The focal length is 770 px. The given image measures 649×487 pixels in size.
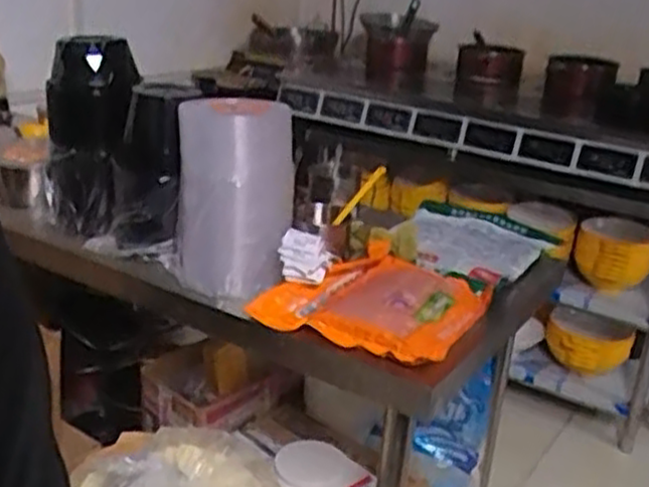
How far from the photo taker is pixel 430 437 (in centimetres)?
154.6

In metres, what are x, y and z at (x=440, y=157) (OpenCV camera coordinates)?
(0.355, -0.264, 2.363)

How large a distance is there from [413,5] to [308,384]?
170.5 centimetres

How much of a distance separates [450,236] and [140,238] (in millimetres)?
567

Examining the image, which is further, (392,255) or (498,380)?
(498,380)

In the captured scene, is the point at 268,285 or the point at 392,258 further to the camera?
the point at 392,258

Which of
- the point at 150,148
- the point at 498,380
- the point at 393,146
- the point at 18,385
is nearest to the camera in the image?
the point at 18,385

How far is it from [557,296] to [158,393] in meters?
1.105

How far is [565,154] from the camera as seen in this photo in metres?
1.927

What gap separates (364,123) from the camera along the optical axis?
95.87 inches

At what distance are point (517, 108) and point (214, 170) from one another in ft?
5.113

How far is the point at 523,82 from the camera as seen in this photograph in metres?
2.354

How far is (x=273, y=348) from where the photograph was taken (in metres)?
1.173

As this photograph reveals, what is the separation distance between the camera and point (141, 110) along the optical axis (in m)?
1.339

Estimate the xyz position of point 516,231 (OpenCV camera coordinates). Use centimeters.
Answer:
(37.5, -2.3, 149.9)

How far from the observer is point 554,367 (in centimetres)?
224.5

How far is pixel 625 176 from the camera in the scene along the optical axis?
1879 millimetres

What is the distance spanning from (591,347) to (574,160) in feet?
1.732

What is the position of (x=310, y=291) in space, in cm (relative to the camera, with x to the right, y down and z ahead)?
(-2.2, 7.4, 119.8)

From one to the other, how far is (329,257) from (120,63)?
522mm

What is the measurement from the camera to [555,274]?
1378mm

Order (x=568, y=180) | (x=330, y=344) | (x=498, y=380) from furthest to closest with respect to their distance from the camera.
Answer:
(x=568, y=180), (x=498, y=380), (x=330, y=344)
